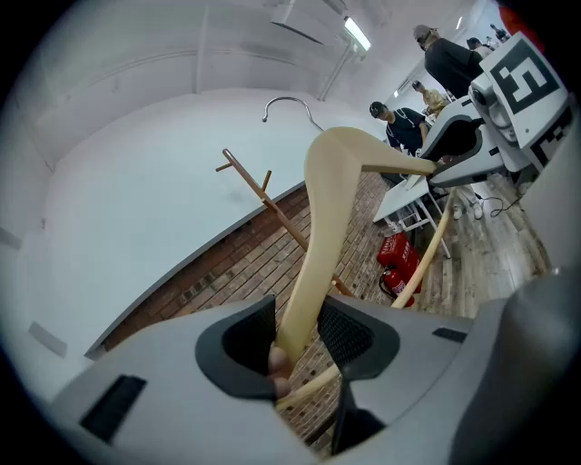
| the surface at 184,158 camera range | 649 millimeters. |
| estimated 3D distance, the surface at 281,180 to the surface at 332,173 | 818 millimeters. |
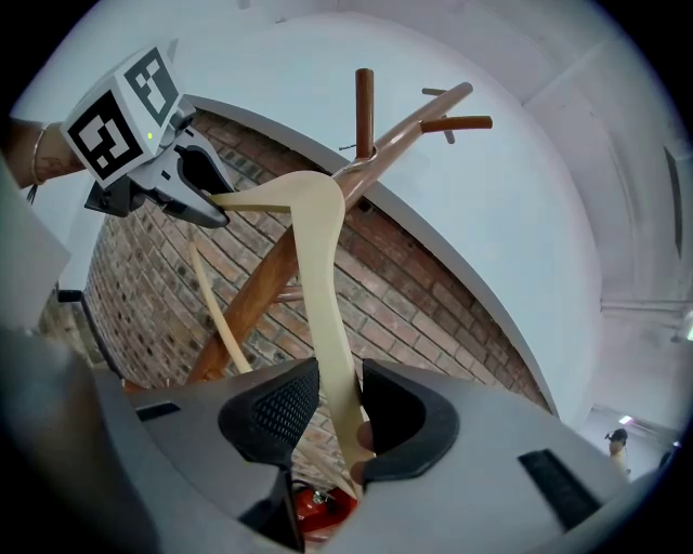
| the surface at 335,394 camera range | 98 millimeters. |
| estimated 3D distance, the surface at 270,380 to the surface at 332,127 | 490 millimeters. |
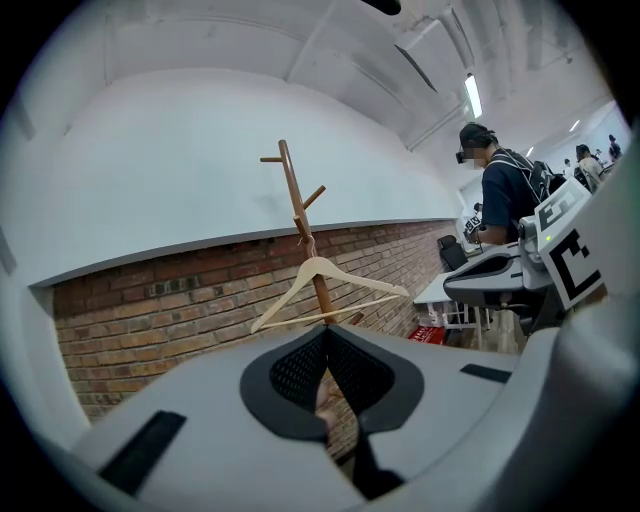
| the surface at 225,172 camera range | 509 millimeters. |
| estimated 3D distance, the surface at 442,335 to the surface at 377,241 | 912 millimeters. |
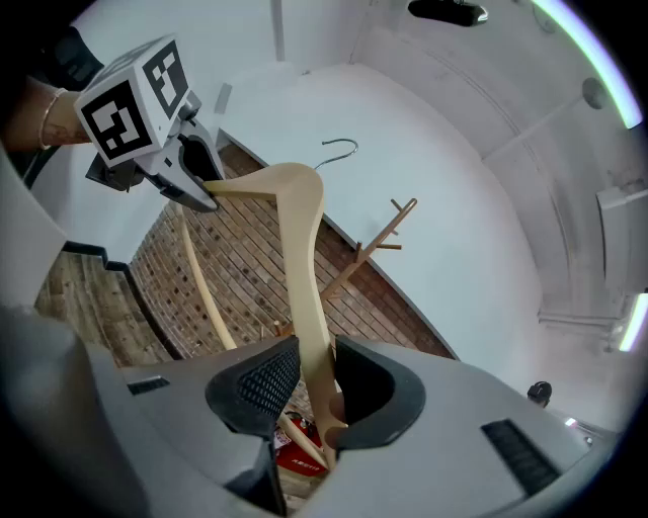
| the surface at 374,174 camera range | 782 millimeters. |
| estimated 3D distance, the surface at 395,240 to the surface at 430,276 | 304 millimeters. |
